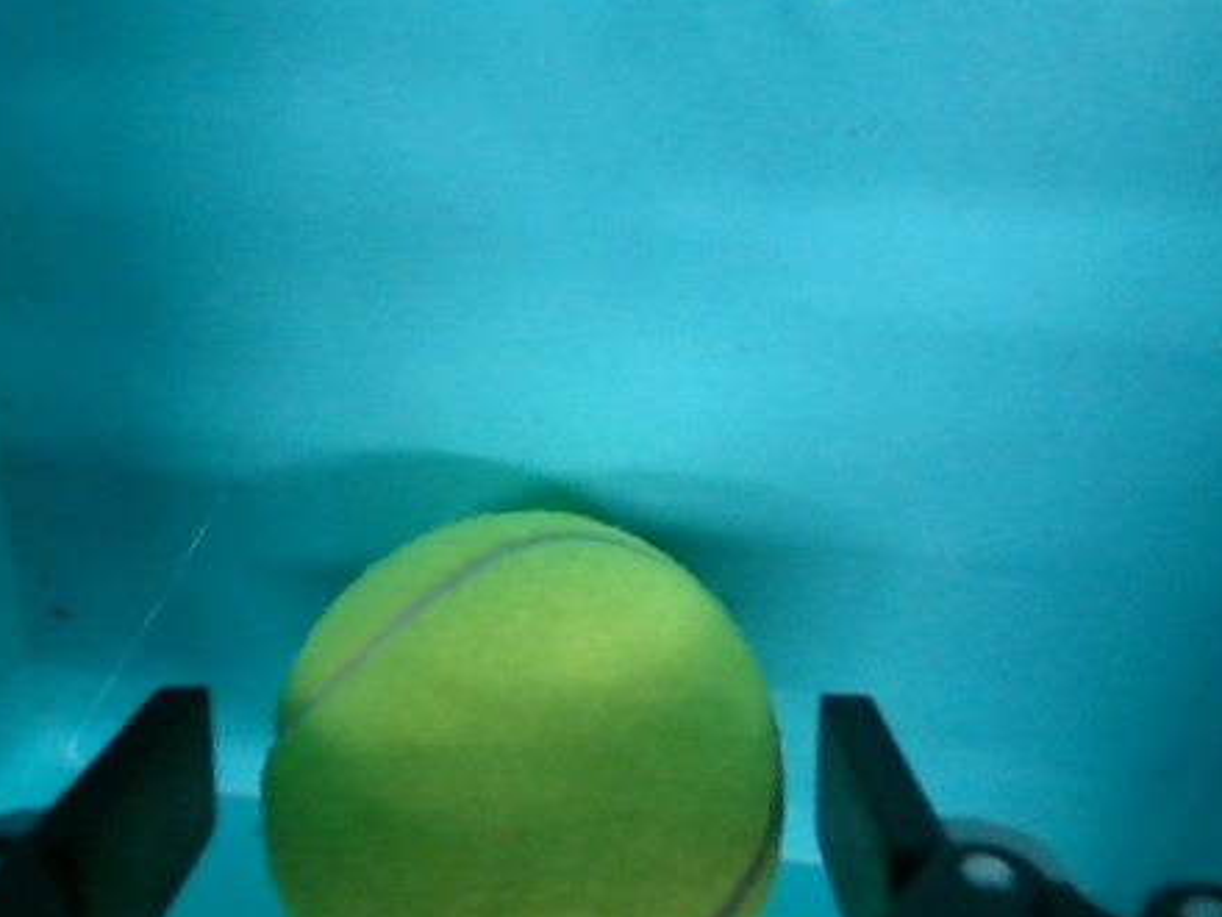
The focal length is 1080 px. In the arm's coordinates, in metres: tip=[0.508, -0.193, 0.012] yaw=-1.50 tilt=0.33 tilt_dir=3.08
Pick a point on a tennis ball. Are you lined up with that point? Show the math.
Tennis ball: at (526, 751)
Spot straight below the gripper: (532, 657)
Error right in the image ≈ 0.004 m
Error up in the image ≈ 0.023 m (as if seen from straight overhead; perspective puts the point's pixel below the landing spot)
Image right, in the arm's axes = (cos(yaw), sin(yaw)) = (cos(-1.50), sin(-1.50)) = (0.071, -0.997)
Image up, in the arm's axes = (-sin(yaw), cos(yaw)) = (0.997, 0.071)
Move = error right * image right + error up * image up = 0.004 * (0.071, -0.997) + 0.023 * (0.997, 0.071) = (0.023, -0.002) m
Goal = tip + move = (0.508, -0.193) + (0.023, -0.002) = (0.531, -0.195) m
Distance to move = sqrt(0.023^2 + (-0.002)^2) = 0.023 m
Lined up (within 0.02 m)? 0.023 >= 0.02, so no
